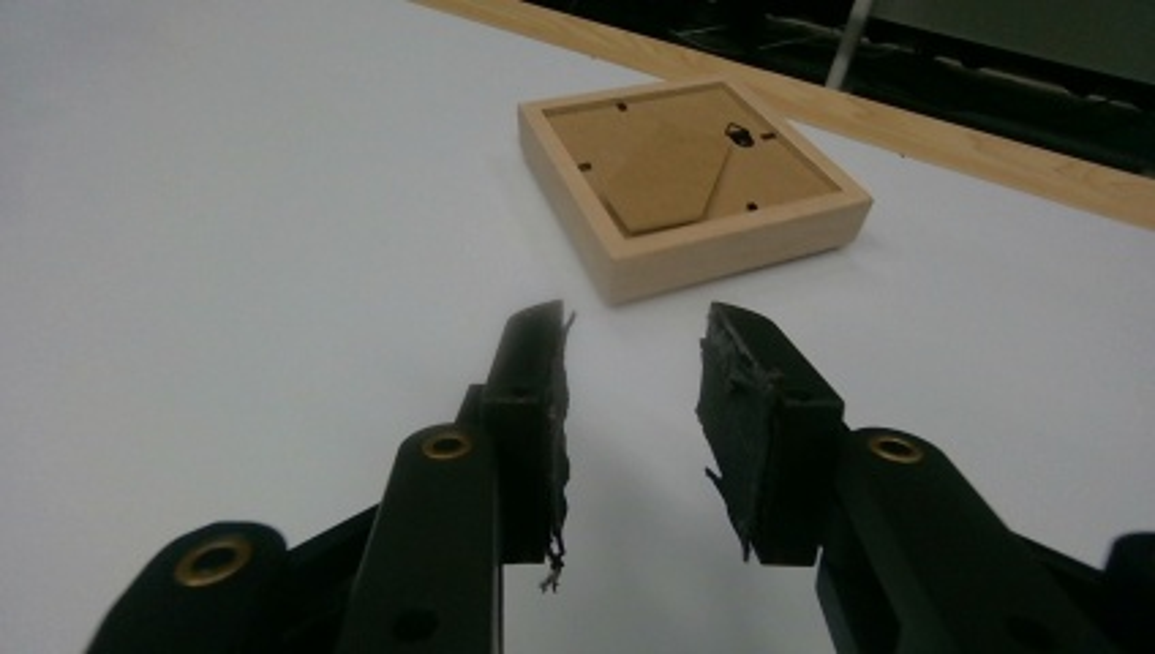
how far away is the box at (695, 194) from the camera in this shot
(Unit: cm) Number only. 24.3
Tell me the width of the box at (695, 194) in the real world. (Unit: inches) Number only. 4.7
